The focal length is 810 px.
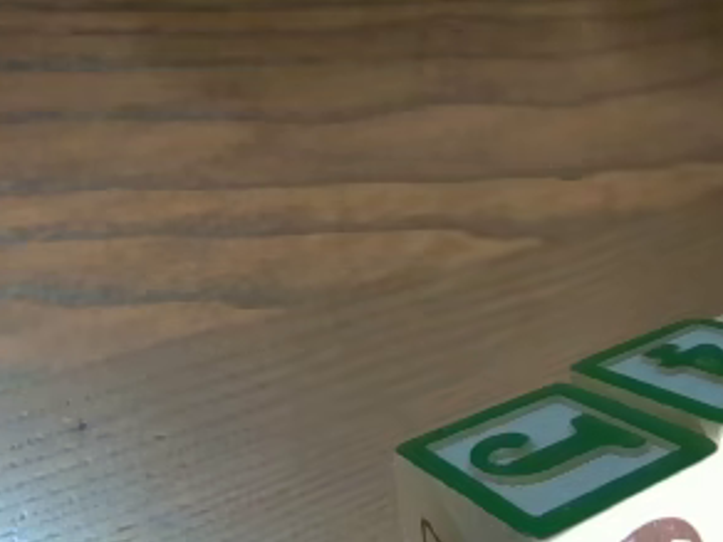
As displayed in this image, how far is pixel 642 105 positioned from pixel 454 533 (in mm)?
253

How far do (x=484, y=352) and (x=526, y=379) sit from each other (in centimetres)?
2.3

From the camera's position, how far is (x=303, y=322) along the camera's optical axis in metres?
0.242

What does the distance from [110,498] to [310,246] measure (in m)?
0.089

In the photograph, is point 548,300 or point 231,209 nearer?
point 231,209

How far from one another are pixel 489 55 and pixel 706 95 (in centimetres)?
11.5

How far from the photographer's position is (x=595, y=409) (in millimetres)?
107

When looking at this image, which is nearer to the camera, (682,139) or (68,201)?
(68,201)

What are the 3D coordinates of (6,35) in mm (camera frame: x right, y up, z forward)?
(-83, 55, 199)

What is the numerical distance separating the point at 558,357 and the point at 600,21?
0.407 ft

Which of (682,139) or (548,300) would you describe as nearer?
(548,300)

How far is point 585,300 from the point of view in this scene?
0.984 ft

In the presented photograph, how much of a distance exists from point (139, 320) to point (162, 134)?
4.9 centimetres

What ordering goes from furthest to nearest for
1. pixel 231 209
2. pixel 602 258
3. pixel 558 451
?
1. pixel 602 258
2. pixel 231 209
3. pixel 558 451

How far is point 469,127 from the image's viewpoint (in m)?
0.266

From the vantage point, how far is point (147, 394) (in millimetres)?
221

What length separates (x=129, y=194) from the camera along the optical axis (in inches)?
8.47

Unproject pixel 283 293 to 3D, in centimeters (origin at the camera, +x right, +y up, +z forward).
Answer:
(-2.2, -0.7, 23.9)

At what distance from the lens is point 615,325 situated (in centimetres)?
30.9

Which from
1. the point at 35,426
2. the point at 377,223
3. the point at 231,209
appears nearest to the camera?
the point at 35,426

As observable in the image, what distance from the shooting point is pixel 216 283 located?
0.228 m

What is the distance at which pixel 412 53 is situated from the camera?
0.833ft

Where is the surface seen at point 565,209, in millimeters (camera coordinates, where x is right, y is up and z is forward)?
(75, 22, 291)
